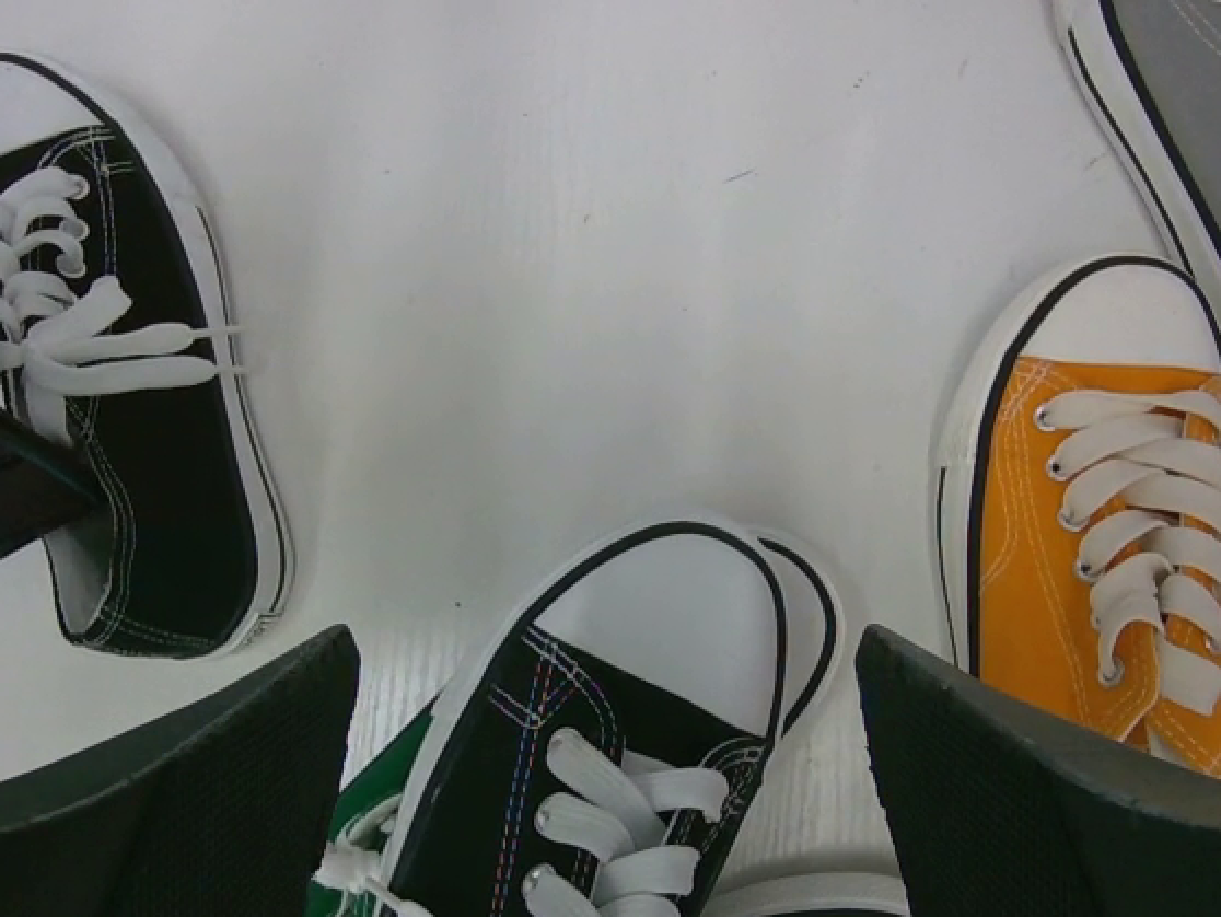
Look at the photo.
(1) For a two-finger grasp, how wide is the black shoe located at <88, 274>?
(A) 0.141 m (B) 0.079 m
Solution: B
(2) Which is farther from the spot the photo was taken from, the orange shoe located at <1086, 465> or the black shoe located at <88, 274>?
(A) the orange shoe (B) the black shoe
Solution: B
